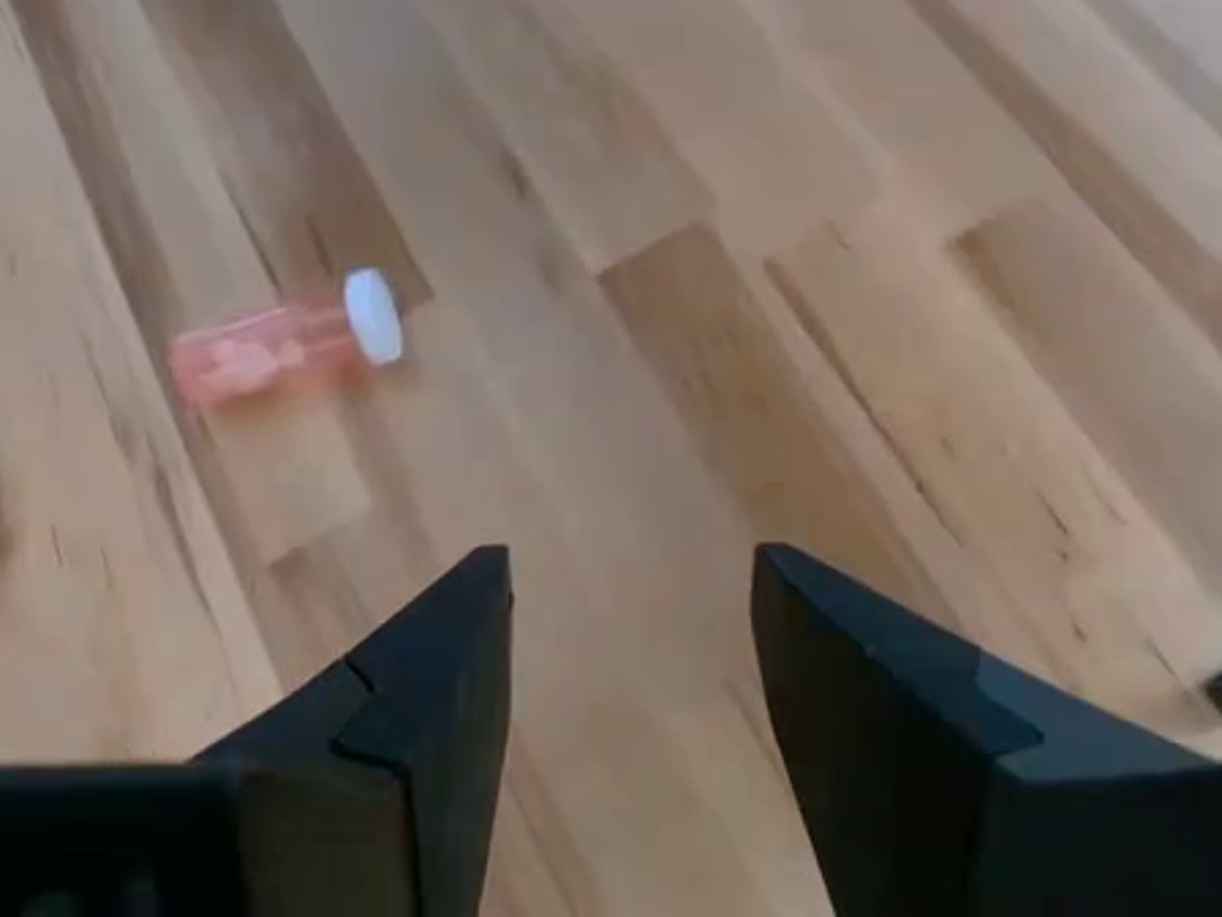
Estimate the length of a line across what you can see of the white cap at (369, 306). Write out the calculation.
True span ~ 2.8 cm
Edge pixels: (359, 270), (387, 364)
Apparent span = sqrt((387 - 359)**2 + (364 - 270)**2) = 98 px
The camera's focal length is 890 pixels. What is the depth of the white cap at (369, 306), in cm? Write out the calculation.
Depth = focal length * true span / apparent span = 890 * 2.8 / 98 = 25.4 cm
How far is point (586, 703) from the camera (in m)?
0.230
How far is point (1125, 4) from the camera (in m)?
0.277
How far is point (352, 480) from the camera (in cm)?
25.6
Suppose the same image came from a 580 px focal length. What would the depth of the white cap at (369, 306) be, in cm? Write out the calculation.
Depth = focal length * true span / apparent span = 580 * 2.8 / 98 = 16.6 cm
